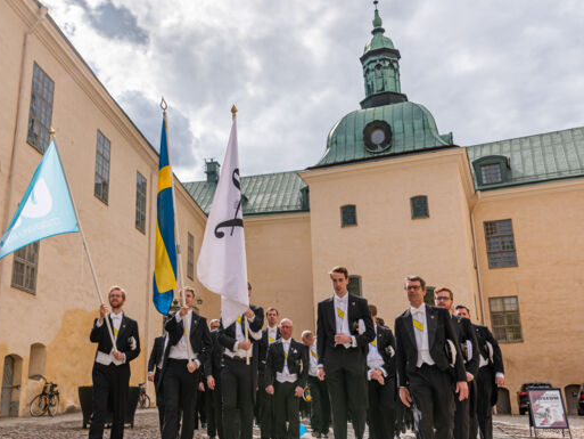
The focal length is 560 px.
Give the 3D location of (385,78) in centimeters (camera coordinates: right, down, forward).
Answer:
(556, -844, 3401)

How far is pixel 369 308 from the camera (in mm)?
7124

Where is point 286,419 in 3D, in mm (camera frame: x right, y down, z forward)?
(-89, 3081, 8523)

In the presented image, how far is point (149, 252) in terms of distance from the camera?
23.5 m

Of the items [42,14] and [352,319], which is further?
[42,14]

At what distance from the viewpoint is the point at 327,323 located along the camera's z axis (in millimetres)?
6433

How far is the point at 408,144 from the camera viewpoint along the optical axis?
28595mm

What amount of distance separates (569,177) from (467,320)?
2462cm

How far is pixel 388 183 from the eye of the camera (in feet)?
92.0

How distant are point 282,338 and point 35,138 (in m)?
10.7

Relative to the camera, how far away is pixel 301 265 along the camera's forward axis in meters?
31.5

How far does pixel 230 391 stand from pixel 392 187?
22.3 metres

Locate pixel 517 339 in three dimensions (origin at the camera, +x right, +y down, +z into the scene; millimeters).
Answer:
(10877, 5799, 27471)

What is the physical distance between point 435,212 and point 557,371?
9.19 meters

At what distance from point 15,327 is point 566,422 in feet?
43.0

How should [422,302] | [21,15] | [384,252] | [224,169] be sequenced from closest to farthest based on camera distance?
[422,302] → [224,169] → [21,15] → [384,252]

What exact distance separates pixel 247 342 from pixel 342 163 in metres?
22.8

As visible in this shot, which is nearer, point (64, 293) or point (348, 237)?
point (64, 293)

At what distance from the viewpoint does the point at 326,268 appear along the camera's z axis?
91.5 feet

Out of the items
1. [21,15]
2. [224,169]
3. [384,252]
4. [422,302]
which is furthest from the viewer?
[384,252]

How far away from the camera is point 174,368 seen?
694cm

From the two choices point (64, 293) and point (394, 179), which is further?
point (394, 179)

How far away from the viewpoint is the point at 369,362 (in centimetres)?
887
